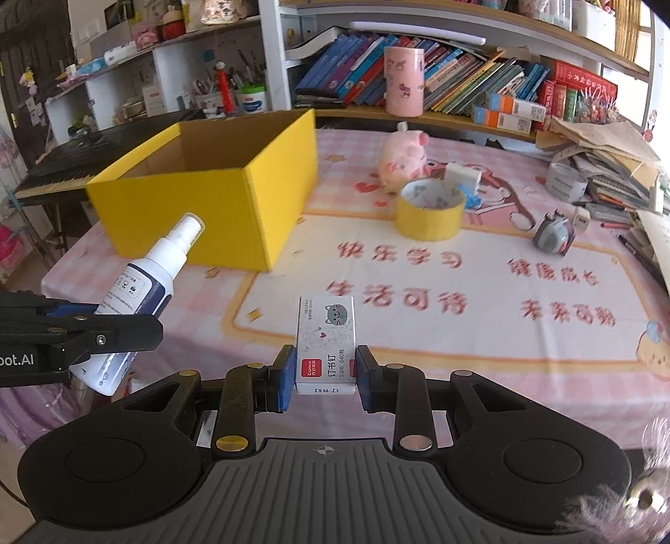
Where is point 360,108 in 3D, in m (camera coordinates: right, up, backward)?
(0.090, 0.404, -0.663)

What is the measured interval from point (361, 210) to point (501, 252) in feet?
0.593

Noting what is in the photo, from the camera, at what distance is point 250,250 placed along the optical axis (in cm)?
30.0

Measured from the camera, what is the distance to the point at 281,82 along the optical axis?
607 millimetres

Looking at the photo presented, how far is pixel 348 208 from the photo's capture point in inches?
15.65

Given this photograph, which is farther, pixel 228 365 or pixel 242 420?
pixel 228 365

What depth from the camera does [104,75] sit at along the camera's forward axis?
0.772 meters

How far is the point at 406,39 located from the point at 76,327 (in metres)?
0.769

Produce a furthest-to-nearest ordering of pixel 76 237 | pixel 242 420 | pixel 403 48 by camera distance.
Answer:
1. pixel 76 237
2. pixel 403 48
3. pixel 242 420

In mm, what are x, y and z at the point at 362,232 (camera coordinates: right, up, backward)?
(45, 53, -357)

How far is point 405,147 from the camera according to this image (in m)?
0.394

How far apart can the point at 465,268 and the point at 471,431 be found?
278 millimetres

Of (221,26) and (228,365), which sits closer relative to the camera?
(228,365)

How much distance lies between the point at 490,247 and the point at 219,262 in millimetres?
306

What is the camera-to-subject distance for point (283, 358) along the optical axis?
0.116 m

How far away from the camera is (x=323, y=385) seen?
12.9 cm

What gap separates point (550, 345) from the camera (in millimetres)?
225

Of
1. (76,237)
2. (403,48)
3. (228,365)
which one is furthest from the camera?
(76,237)

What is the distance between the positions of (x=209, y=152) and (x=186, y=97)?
1.855 ft

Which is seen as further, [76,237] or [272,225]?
[76,237]

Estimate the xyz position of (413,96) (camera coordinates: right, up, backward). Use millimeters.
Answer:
(192, 383, -563)

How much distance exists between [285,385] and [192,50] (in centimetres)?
112.8

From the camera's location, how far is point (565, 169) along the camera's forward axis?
1.382ft
